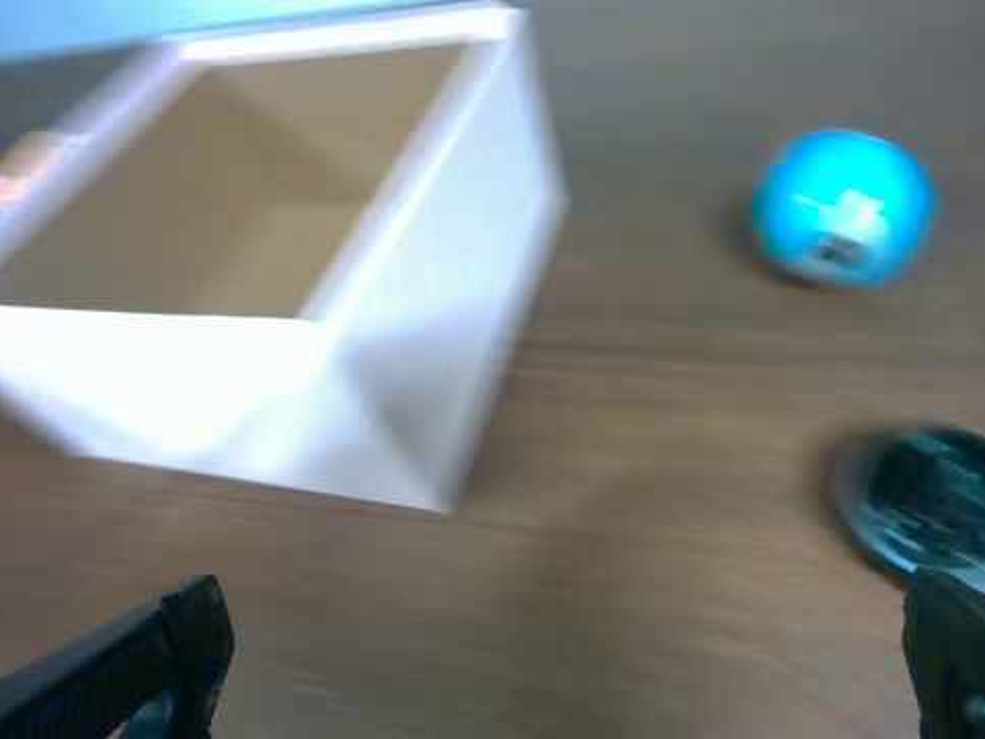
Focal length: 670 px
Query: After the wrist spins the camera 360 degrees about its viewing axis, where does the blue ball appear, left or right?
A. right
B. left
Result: A. right
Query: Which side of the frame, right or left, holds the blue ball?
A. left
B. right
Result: B. right
